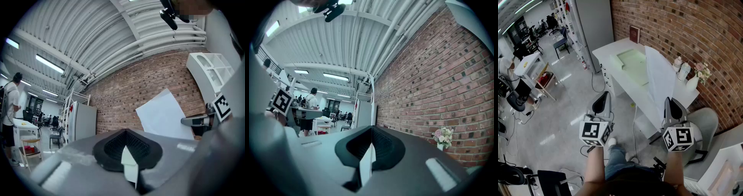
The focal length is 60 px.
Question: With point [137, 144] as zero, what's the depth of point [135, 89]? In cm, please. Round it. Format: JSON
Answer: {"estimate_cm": 99}

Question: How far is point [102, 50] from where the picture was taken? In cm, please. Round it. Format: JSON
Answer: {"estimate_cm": 125}

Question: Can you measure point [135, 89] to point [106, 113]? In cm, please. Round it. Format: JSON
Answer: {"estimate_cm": 83}

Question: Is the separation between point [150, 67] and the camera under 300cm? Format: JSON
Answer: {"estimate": true}

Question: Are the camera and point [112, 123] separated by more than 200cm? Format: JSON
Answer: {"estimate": false}

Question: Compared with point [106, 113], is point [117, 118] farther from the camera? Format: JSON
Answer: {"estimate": false}

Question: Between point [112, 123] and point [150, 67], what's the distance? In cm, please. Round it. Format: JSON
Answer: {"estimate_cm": 137}

